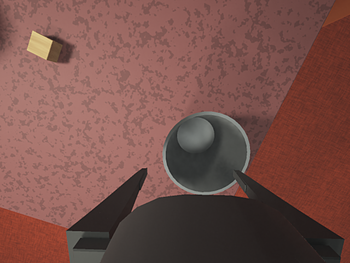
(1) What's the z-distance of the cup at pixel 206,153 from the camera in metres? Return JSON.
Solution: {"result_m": 0.240}
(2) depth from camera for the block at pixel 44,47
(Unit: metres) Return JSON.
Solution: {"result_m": 0.202}
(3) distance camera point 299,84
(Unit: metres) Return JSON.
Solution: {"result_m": 0.840}
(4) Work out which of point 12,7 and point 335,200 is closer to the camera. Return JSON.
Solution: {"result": "point 12,7"}
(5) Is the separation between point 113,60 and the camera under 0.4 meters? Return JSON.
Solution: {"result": true}
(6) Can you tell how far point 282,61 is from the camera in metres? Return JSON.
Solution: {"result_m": 0.224}
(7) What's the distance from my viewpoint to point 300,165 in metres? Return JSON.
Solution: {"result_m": 0.933}
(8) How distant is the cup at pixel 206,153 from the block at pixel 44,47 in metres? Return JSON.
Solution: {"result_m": 0.242}
